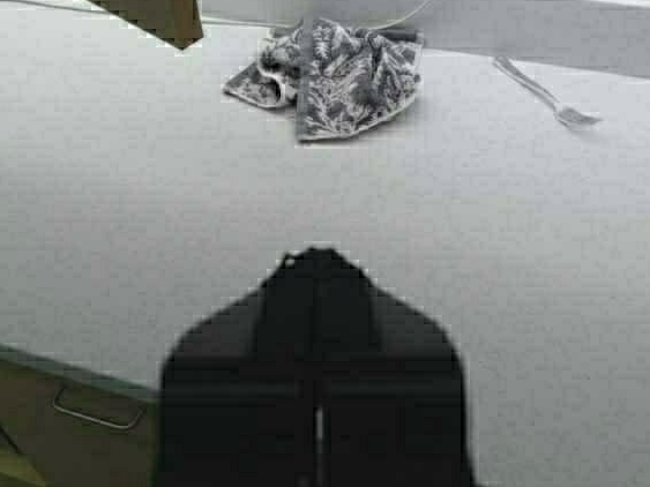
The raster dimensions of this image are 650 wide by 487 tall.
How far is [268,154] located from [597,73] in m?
0.388

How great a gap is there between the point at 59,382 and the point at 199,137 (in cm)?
30.0

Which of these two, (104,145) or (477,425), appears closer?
(477,425)

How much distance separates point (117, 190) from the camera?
0.783m

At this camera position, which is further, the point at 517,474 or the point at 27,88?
the point at 27,88

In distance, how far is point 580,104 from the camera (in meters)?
0.810

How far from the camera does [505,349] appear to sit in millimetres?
616

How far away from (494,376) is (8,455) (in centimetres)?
77.8

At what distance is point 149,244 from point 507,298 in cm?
34.4

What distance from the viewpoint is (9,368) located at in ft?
2.346

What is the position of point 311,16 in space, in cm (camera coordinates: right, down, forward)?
(-1.7, -28.3, 91.9)

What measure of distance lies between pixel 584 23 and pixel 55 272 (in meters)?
0.615

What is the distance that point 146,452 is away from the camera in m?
0.780

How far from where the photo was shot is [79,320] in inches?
26.68

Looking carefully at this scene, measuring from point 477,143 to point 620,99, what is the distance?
0.576 feet

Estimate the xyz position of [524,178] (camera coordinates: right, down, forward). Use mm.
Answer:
(201, -66, 743)

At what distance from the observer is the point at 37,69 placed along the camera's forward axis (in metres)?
0.944

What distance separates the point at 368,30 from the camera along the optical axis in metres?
0.869

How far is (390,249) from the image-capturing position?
2.286 feet

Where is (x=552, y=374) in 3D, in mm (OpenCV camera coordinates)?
(184, 106, 596)
